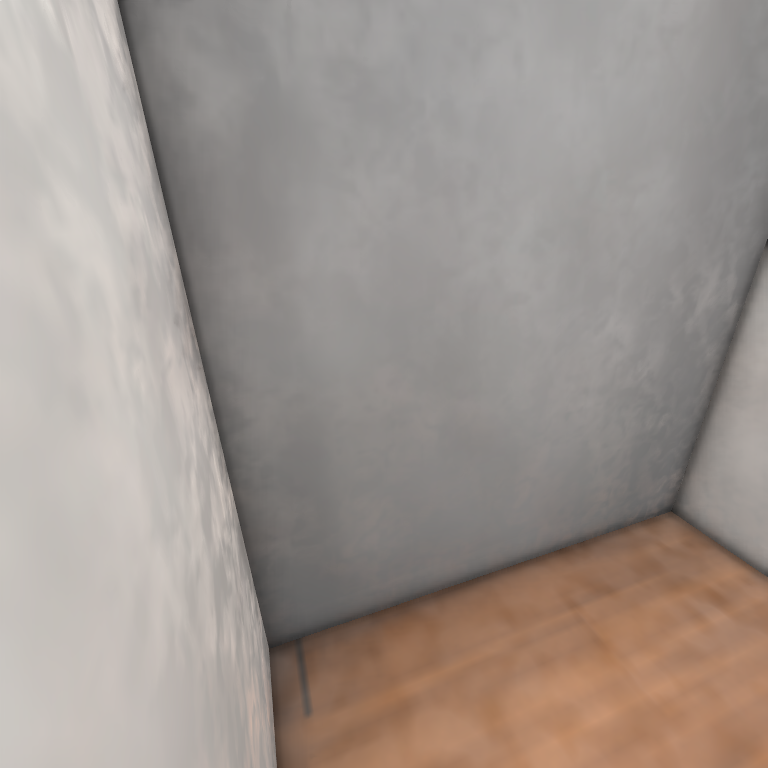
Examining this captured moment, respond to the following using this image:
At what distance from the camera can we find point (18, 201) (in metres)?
0.085

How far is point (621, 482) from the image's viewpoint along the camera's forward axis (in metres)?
0.551

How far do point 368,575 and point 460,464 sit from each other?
0.172m

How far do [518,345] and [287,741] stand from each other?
1.464 feet

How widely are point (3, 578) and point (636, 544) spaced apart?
698mm

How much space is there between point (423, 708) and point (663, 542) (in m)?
0.427

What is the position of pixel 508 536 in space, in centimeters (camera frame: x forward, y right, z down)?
(51.3, 16.6, 20.3)

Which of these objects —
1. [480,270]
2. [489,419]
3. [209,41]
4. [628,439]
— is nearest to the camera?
[209,41]

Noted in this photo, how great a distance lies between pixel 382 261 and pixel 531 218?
0.479 ft

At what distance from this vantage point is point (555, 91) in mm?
312

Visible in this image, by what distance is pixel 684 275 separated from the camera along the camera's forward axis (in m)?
0.437

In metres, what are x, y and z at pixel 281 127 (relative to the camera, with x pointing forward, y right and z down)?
(0.261, -0.070, -0.174)

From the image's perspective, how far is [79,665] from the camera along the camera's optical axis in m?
0.080

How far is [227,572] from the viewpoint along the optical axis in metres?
0.264

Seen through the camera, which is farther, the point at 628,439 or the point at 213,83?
the point at 628,439

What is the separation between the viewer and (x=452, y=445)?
42.0 centimetres

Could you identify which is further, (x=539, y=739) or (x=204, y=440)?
(x=539, y=739)

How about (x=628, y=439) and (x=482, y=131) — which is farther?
(x=628, y=439)

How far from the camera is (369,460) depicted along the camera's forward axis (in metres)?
0.391

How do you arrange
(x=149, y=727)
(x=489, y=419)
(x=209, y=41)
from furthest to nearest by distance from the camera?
(x=489, y=419) → (x=209, y=41) → (x=149, y=727)

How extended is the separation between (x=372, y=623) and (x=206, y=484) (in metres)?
0.338

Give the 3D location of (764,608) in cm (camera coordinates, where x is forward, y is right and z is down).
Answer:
(47.4, 46.9, 27.7)

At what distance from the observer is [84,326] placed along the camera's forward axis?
0.108 m
